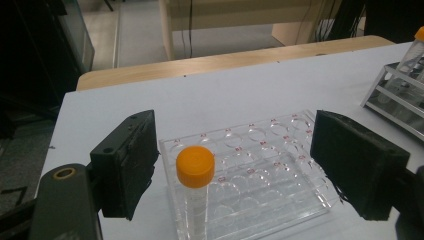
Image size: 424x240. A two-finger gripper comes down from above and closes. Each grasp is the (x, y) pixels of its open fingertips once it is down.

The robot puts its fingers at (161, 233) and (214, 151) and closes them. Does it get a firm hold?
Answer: Yes

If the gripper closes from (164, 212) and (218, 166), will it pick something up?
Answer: Yes

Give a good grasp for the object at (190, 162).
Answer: [[160, 189], [229, 184]]

